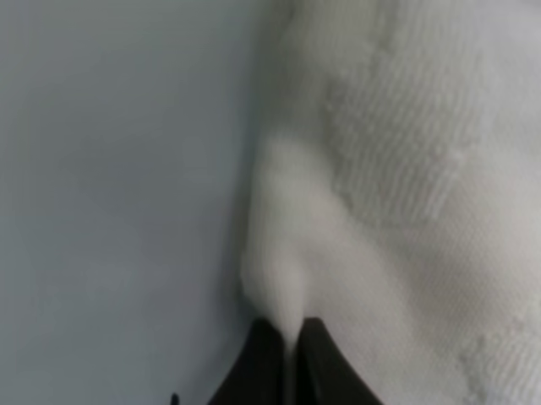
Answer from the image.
**What is the distance between the camera and the point at (310, 208)? Roughly is fine.**
It's about 11cm away.

**What is the distance between the camera and the point at (510, 314)? Roughly is fine.**
It's about 12cm away.

**What is the distance between the camera and the point at (327, 40)? Roughly is fine.**
It's about 11cm away.

